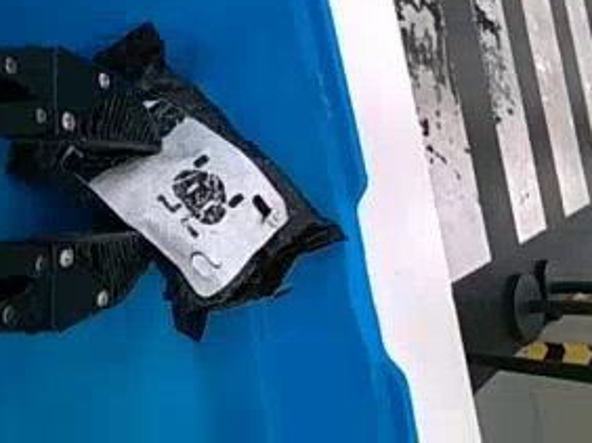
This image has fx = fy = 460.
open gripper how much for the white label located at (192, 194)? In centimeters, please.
~5.8 centimeters
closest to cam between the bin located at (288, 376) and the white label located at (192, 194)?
The white label
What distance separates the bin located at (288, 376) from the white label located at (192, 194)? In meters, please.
~0.108 meters
